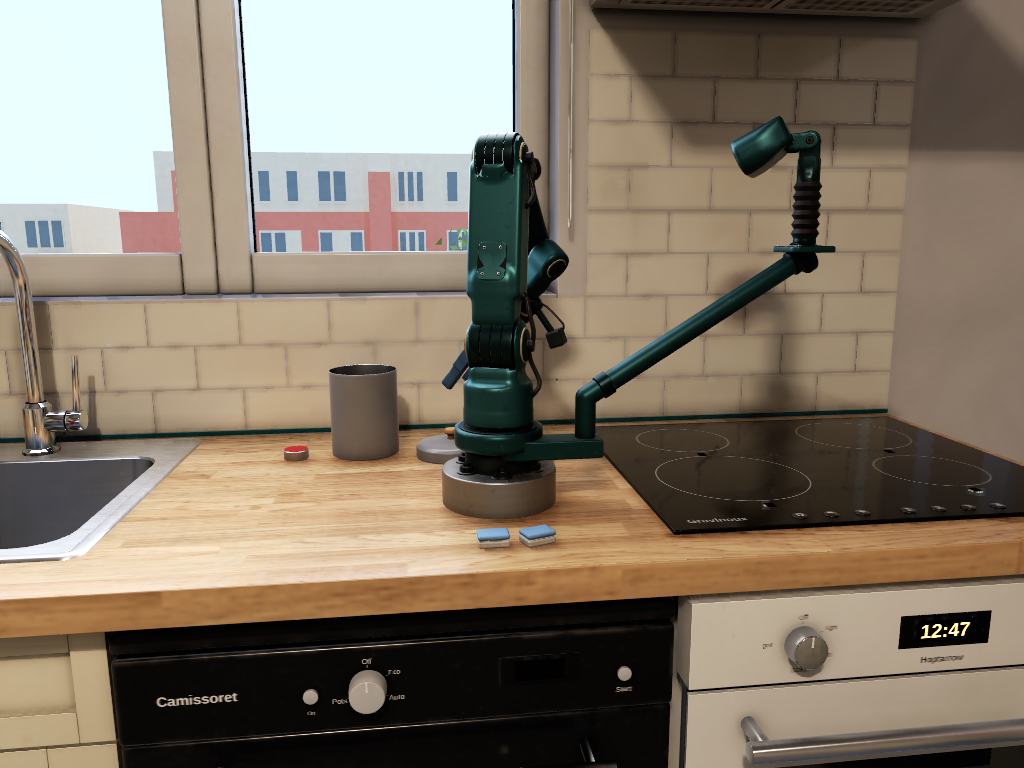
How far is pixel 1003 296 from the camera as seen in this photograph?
1488 millimetres

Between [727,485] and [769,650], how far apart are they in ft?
0.83

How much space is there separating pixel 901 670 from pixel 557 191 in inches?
35.08

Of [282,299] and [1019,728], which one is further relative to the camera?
[282,299]

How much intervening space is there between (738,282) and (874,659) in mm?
738

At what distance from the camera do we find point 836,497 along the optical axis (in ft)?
3.28

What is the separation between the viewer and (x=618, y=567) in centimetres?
81.1

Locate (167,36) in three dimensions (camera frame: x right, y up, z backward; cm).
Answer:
(-57.8, 58.3, -129.9)

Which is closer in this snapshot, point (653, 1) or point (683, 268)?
point (653, 1)

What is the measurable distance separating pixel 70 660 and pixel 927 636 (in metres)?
0.93

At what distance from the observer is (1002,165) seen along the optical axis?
144.0cm

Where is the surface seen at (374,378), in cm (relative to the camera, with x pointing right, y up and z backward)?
(-20.9, 0.8, -117.7)

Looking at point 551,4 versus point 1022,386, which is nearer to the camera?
point 551,4

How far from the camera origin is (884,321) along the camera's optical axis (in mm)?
1465

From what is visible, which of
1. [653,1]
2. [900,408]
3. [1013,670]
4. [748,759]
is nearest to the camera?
[748,759]

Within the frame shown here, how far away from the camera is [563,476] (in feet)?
3.65

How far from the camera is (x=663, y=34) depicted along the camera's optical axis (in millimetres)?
1320

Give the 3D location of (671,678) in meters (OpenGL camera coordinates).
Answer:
(0.179, -0.331, -0.871)

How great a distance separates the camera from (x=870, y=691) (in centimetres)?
87.5

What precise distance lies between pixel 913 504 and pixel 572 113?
2.563 feet

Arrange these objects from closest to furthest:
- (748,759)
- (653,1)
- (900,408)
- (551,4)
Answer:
(748,759)
(653,1)
(551,4)
(900,408)

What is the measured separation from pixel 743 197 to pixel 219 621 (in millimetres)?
1098

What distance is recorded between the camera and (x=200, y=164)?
1.34 meters
